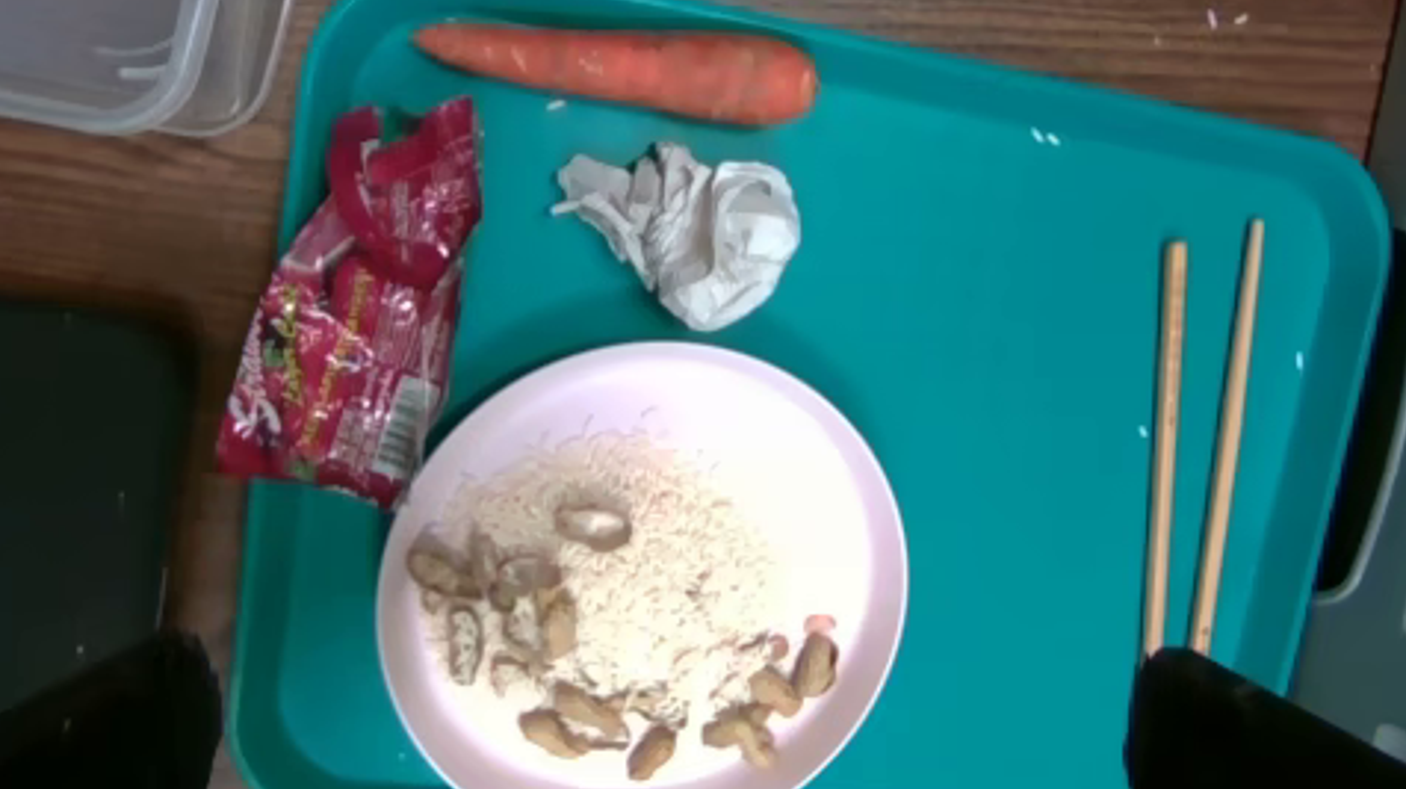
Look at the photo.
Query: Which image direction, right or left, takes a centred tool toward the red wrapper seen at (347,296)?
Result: Left.
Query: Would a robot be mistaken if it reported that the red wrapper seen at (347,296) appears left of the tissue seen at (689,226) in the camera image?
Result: No.
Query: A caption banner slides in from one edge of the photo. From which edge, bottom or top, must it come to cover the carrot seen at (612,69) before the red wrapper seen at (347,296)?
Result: Top.
